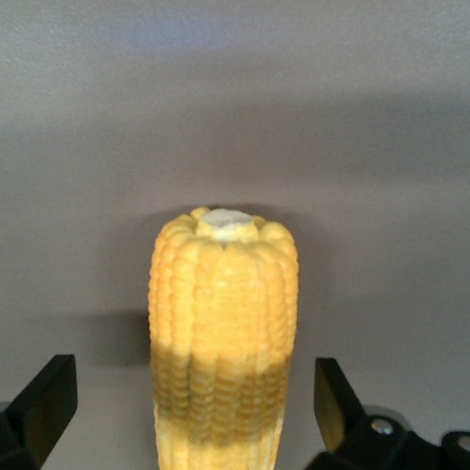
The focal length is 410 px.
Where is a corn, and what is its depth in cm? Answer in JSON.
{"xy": [224, 311], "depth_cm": 12.2}
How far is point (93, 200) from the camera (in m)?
0.157
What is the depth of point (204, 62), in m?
0.141
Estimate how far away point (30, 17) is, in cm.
13.7
